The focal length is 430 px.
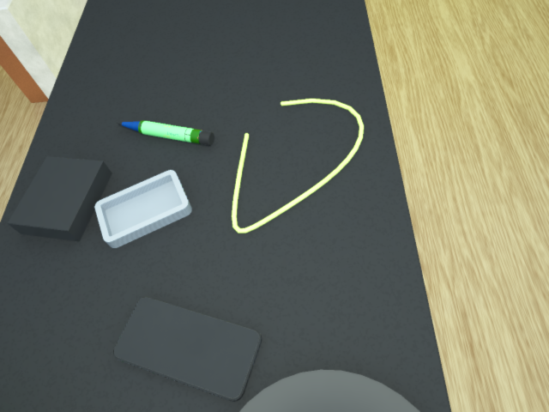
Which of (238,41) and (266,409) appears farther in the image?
(238,41)

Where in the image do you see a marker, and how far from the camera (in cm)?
(171, 131), 57.0 cm

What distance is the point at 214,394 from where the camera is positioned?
1.295ft

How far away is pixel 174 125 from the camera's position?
0.577 m

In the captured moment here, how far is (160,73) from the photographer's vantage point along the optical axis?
66.4 centimetres

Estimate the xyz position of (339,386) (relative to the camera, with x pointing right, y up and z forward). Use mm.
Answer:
(58, -161, 379)

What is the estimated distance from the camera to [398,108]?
1.721 metres

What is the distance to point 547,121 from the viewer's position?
5.240 ft

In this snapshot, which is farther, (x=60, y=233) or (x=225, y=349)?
(x=60, y=233)

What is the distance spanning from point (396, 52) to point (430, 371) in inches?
69.78

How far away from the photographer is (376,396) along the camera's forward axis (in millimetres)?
370

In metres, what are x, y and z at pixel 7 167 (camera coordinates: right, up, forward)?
(-1.136, 0.162, 1.808)

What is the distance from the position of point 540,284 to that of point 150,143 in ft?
4.048

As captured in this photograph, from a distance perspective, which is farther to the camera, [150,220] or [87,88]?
[87,88]

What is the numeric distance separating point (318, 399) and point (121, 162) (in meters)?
0.390

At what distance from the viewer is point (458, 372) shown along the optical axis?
1.176 metres

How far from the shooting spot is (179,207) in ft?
1.650

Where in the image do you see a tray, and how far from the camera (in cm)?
(141, 209), 52.4 cm

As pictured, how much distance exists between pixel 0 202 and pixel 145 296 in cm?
158.4
